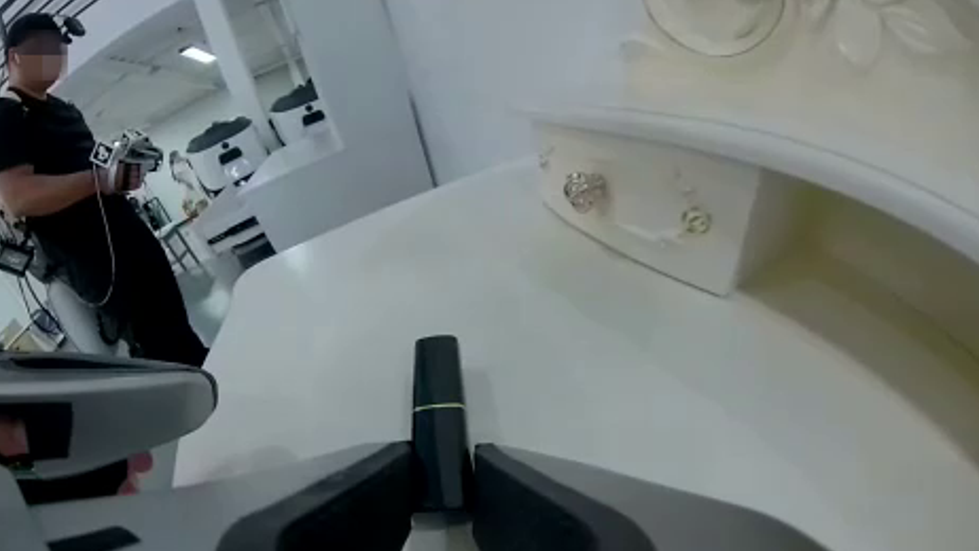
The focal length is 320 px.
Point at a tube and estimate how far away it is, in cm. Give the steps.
Pixel: (439, 382)
Opposite edges: (440, 335), (440, 511)
Span in pixels = 511 - 335 = 176 px
Physical span: about 6.8 cm
Distance from the camera = focal length * physical span / span in pixels = 320 * 6.8 / 176 = 12.4 cm
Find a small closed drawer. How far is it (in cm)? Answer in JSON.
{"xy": [645, 206], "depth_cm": 15.0}
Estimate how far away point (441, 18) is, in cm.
50.2
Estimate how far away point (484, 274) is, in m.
0.204
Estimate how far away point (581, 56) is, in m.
0.267
